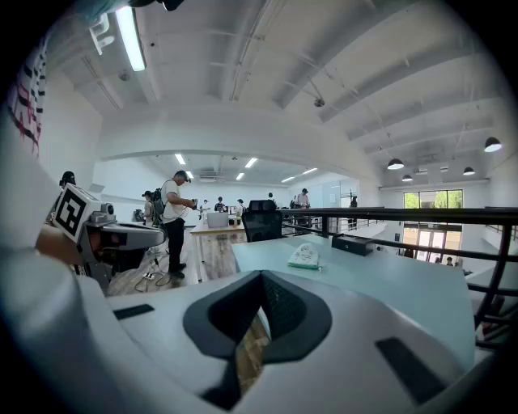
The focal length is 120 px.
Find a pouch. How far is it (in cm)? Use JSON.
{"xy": [306, 255], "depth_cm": 59.9}
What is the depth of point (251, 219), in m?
1.485
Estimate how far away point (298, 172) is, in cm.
520.0
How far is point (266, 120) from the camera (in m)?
2.569
